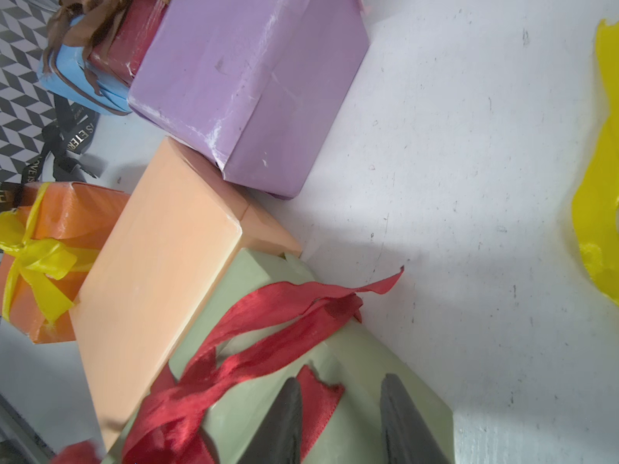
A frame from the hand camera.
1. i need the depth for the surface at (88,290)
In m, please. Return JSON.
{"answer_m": 0.219}
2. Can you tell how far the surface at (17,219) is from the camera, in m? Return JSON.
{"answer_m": 0.248}
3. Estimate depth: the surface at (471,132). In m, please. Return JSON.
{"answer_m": 0.157}
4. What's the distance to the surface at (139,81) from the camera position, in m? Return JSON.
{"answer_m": 0.203}
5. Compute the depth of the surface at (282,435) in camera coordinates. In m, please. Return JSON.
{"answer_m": 0.062}
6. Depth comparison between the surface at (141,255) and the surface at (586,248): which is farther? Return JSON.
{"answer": "surface at (141,255)"}
